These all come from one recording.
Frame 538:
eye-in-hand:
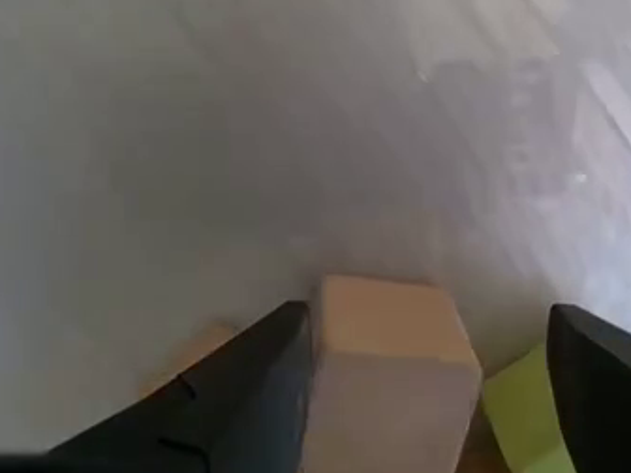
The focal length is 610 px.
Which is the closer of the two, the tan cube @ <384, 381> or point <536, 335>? The tan cube @ <384, 381>.
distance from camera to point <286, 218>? About 0.134m.
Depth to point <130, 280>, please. About 0.141m.
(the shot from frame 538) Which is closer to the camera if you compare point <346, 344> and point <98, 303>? Point <346, 344>.
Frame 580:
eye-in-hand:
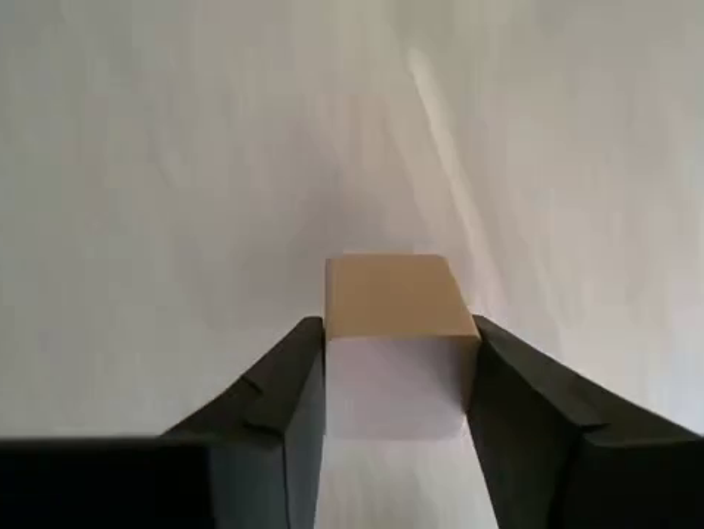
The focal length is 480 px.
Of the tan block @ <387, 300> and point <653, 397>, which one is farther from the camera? Point <653, 397>.
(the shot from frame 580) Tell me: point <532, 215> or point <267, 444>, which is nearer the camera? Point <267, 444>.
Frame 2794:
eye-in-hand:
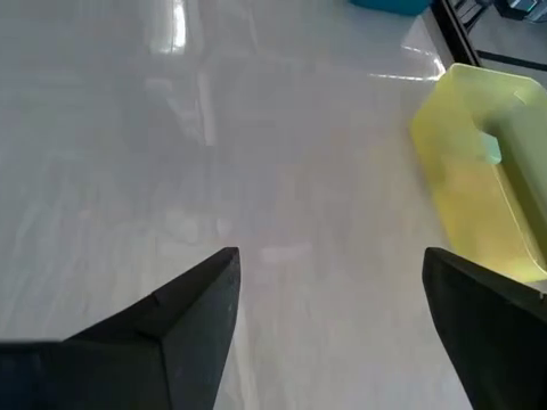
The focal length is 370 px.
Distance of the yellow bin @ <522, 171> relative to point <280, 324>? About 0.295m.
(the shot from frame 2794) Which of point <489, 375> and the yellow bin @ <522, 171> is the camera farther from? The yellow bin @ <522, 171>.
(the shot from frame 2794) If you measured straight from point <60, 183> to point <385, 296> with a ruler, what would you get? About 0.225m.
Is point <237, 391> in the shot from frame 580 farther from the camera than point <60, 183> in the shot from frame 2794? No.
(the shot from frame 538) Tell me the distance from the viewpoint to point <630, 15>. About 0.115m.
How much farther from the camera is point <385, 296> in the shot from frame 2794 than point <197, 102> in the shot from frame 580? 0.068m.
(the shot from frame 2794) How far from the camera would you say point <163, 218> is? About 0.235m.
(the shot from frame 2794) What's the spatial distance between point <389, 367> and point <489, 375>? About 0.187m.
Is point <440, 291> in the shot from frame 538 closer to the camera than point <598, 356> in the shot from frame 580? Yes.
